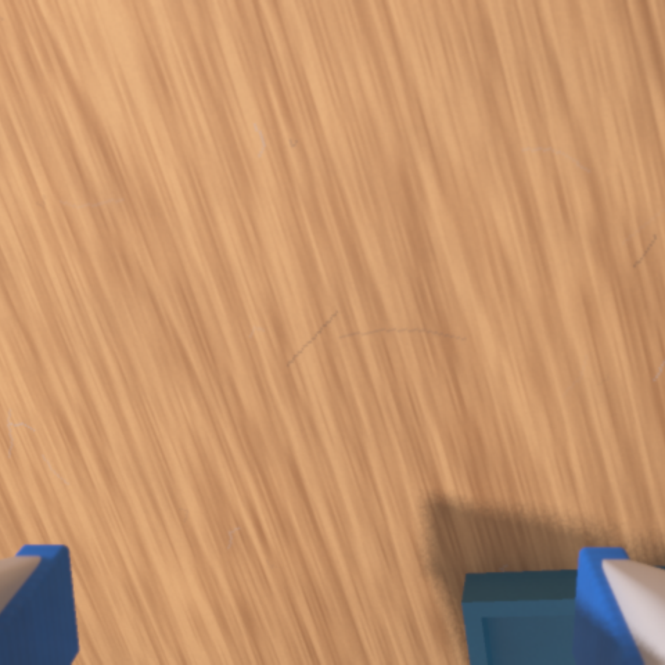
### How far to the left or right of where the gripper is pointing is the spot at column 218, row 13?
0.026 m left.

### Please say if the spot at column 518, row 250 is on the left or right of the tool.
Right.

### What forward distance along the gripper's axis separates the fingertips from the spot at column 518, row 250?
0.066 m.

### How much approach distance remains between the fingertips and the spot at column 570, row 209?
0.064 m.

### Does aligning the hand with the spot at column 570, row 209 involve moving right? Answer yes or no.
Yes.

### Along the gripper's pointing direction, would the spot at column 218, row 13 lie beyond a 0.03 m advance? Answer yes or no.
Yes.

